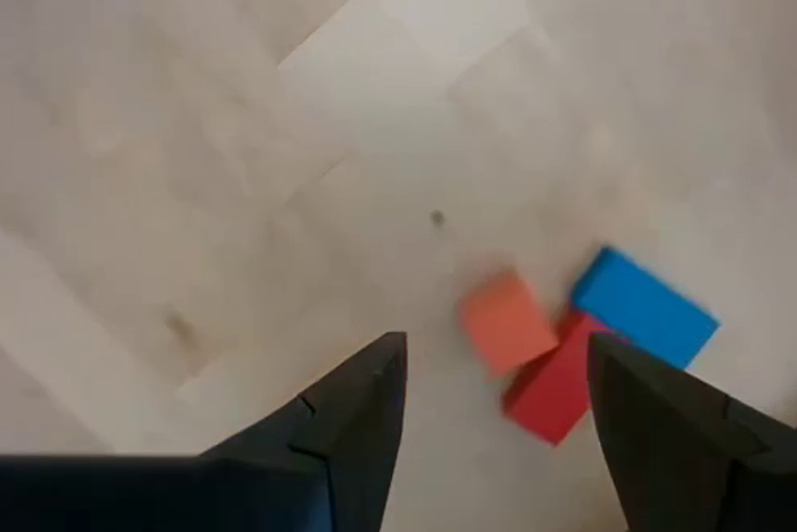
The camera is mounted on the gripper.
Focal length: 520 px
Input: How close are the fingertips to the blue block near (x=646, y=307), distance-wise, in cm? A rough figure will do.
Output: 14
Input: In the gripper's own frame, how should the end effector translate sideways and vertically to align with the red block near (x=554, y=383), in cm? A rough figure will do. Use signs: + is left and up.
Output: -4, -8
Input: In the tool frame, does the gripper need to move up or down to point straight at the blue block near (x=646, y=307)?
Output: down
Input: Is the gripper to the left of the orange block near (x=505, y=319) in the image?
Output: Yes
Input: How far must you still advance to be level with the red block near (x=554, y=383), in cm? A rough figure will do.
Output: 10
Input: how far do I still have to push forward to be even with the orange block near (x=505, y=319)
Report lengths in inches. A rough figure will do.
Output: 4
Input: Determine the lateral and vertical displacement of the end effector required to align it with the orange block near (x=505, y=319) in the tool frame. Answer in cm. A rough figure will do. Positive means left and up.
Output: -1, -4
